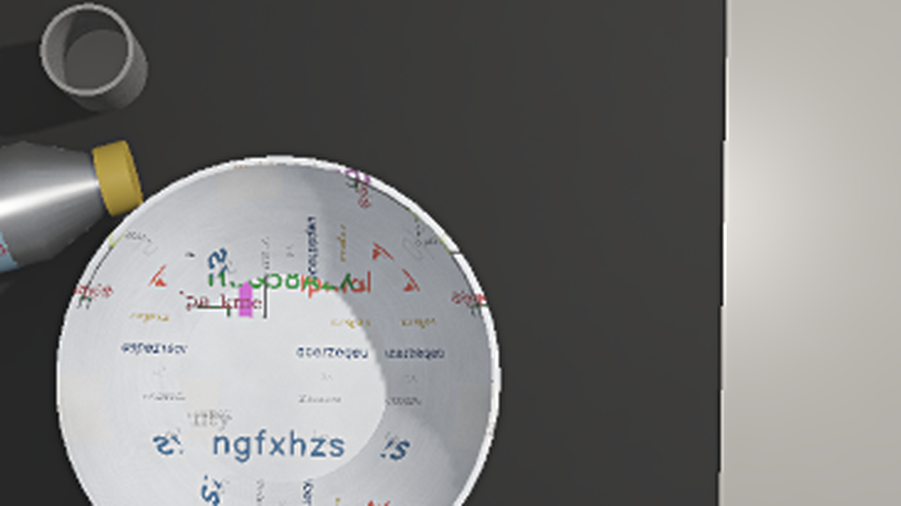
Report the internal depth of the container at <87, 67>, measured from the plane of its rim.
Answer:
Approximately 1.6 inches
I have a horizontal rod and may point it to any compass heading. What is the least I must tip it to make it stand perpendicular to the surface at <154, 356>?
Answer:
Approximately 39°
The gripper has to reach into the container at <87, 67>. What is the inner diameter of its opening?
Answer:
Approximately 1.4 inches
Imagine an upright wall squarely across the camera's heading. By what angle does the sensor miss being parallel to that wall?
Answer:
Approximately 85°
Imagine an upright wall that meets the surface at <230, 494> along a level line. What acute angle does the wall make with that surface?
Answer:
Approximately 39°
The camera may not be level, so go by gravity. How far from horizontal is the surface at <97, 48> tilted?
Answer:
Approximately 1°
